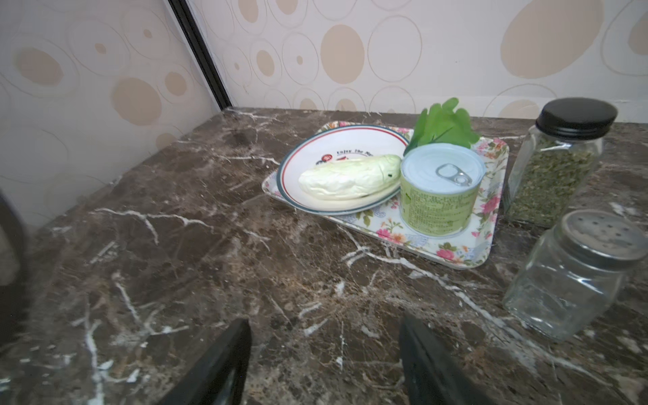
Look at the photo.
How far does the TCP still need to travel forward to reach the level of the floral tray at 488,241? 10.9 centimetres
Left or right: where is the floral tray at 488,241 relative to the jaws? right
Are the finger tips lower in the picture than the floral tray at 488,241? yes
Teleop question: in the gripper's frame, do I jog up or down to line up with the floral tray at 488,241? down
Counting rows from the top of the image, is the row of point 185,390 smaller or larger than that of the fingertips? larger
